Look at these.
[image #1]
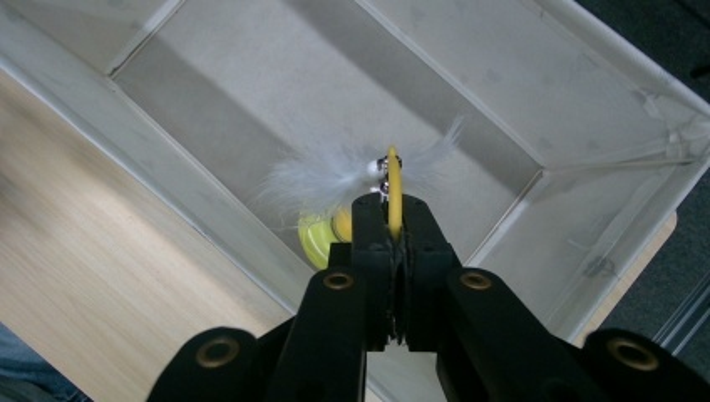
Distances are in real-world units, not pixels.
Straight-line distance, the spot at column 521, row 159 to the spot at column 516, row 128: 4 cm.
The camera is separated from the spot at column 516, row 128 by 41 cm.
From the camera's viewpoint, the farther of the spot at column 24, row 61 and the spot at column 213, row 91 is the spot at column 213, row 91.
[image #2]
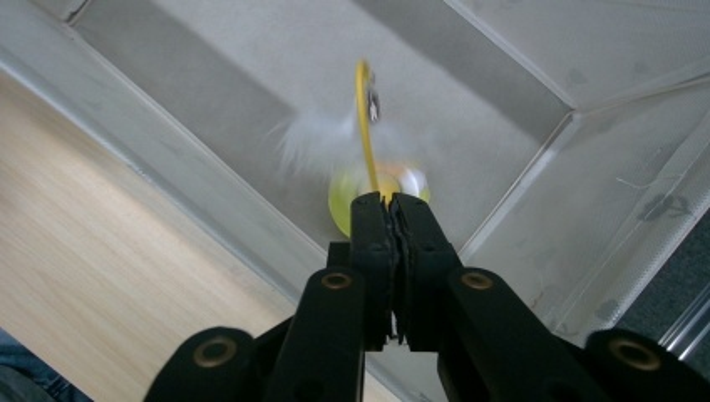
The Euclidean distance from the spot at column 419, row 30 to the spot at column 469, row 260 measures 23 cm.
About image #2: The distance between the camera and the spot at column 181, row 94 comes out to 36 cm.
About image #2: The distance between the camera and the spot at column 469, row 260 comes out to 35 cm.
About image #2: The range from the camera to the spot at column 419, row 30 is 36 cm.
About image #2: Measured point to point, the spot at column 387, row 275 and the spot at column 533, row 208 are 28 cm apart.
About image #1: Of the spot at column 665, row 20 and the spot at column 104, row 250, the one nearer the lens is the spot at column 104, row 250.
